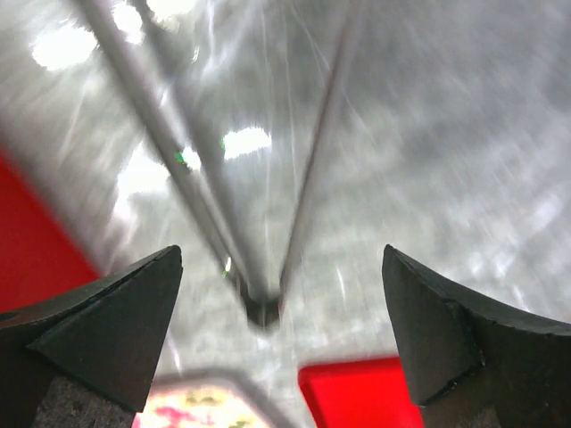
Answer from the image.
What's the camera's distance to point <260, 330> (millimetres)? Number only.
250
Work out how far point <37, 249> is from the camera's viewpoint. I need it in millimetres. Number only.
173
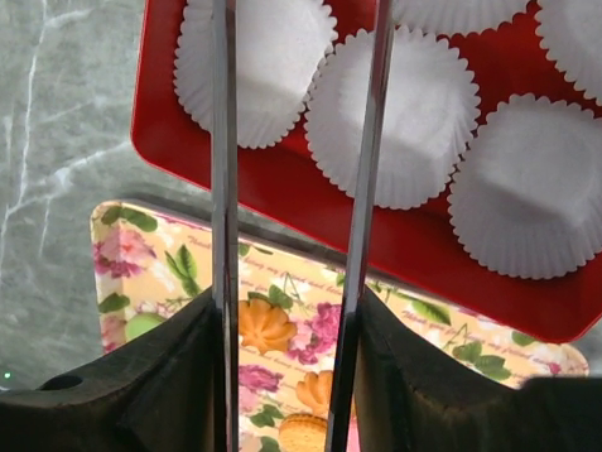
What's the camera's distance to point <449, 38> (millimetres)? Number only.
204
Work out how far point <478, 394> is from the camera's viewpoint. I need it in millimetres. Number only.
66
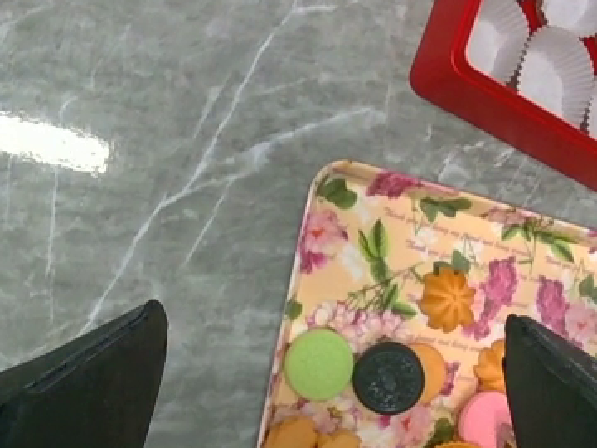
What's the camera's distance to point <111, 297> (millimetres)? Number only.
373
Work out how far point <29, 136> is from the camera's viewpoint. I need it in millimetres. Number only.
363
